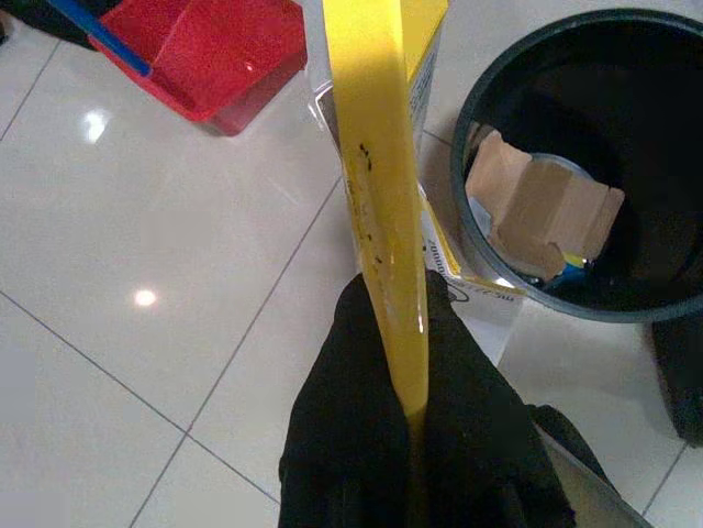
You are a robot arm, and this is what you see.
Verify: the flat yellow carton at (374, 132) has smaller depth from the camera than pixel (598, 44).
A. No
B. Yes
B.
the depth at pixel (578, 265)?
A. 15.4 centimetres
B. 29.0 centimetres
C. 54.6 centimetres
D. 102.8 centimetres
C.
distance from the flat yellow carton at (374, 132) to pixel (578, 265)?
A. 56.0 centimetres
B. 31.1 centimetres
A.
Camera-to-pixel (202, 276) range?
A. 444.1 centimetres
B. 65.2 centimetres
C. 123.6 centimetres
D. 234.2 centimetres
B.
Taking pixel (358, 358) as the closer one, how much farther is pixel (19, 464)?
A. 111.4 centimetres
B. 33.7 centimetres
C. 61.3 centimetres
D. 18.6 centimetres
C.
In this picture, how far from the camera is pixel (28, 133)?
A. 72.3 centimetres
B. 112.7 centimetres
A.
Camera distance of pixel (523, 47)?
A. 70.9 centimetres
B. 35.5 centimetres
B.
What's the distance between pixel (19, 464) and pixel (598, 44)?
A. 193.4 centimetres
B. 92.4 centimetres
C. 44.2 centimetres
B.
